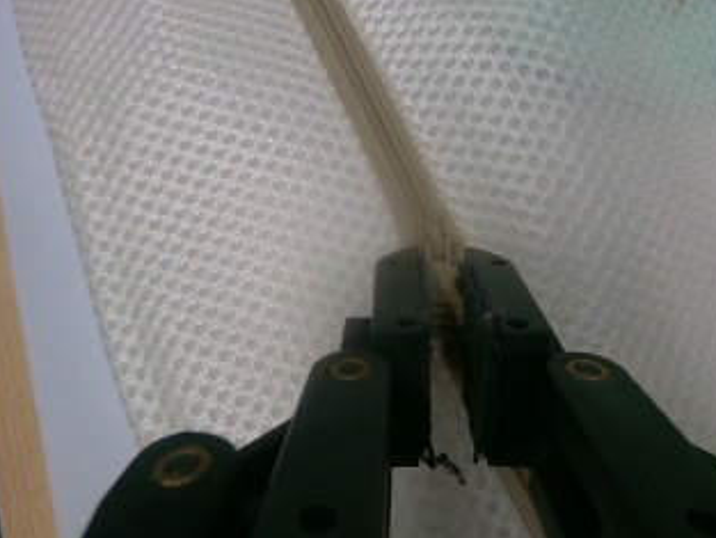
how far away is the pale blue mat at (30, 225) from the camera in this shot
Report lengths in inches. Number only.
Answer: 5.7
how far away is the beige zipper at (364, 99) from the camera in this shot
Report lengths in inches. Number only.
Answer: 4.7
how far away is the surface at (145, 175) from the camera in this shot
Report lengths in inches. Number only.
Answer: 4.6
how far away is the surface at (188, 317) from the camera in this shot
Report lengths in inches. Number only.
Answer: 4.1
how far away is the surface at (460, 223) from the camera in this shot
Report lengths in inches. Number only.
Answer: 4.1
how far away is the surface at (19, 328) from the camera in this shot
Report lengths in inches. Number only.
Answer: 5.4
